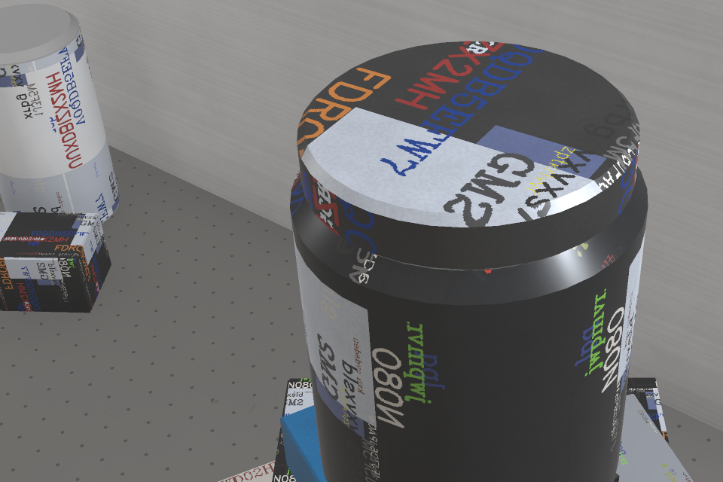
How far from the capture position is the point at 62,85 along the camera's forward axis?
0.60 m

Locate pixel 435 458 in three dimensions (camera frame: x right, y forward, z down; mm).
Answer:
(18, 268, 52)

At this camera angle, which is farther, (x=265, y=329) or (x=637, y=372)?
(x=265, y=329)

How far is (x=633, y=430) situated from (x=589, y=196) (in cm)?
20.1

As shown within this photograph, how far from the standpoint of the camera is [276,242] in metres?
0.64

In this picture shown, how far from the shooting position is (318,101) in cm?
26.8

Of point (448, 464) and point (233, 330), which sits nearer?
point (448, 464)

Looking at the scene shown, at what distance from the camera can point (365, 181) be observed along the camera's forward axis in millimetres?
240

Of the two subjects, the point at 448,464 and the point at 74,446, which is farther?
the point at 74,446

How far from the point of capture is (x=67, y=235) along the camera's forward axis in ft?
1.95

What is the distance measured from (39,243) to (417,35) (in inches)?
9.11

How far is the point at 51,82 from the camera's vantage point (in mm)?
593

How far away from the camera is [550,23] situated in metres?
0.45

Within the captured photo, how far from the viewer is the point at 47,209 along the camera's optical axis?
2.084 ft

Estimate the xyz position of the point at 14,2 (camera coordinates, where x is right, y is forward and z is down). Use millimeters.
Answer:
(-221, 718, -152)

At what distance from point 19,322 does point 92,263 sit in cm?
4.9

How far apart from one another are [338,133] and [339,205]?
0.02m

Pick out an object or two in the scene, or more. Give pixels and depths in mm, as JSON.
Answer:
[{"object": "can", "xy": [50, 117], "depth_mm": 603}]
